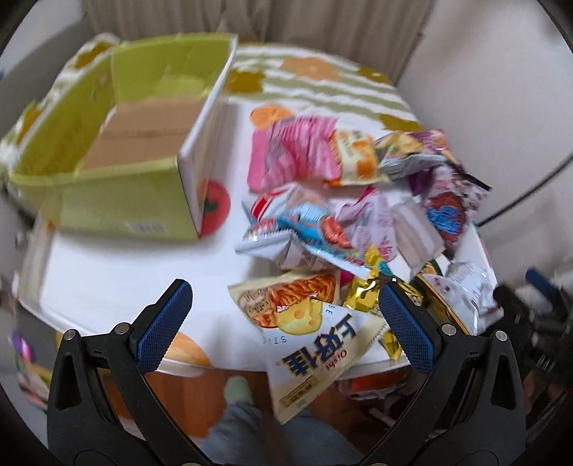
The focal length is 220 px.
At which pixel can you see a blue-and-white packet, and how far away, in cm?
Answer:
(301, 237), 17.6 centimetres
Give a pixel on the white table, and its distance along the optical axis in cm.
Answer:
(107, 272), 18.5 centimetres
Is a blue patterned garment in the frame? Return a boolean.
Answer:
False
